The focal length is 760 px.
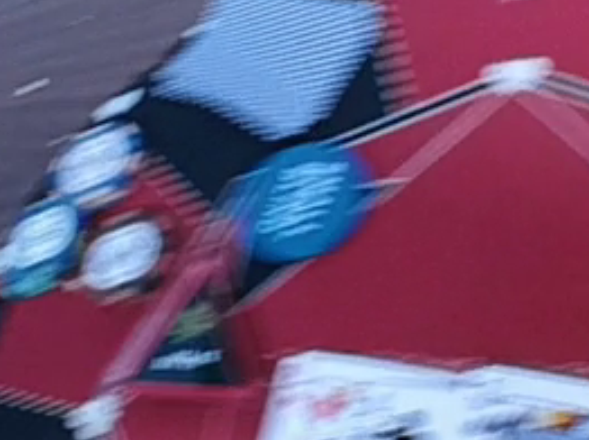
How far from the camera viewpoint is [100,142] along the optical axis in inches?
13.37

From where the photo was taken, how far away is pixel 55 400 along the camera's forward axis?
298mm

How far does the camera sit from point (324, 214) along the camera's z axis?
28.0 cm

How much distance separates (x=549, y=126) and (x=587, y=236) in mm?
45

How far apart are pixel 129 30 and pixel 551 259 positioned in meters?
0.253

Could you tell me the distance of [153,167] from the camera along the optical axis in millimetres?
332

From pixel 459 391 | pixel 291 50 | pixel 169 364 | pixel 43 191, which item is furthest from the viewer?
pixel 43 191

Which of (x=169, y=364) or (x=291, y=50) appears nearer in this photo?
(x=169, y=364)

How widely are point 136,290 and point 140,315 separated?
1.1 centimetres

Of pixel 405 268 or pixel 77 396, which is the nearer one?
pixel 405 268

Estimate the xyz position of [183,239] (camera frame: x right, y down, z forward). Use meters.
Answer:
(-0.045, 0.008, 0.307)

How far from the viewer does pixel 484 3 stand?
0.974 feet

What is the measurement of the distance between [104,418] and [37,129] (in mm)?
172

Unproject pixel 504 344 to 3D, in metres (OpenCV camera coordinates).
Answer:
(0.067, 0.040, 0.235)

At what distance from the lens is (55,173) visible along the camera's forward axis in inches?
14.19

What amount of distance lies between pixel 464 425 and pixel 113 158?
0.632ft

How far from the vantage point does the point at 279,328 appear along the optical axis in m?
0.271

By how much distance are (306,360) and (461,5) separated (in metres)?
0.156

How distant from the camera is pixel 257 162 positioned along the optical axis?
0.308 m

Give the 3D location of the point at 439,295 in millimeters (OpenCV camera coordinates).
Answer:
(48, 25, 252)

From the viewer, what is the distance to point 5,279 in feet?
1.113

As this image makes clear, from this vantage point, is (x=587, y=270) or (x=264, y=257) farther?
(x=264, y=257)

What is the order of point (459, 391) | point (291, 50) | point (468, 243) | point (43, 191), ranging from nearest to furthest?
point (459, 391) < point (468, 243) < point (291, 50) < point (43, 191)
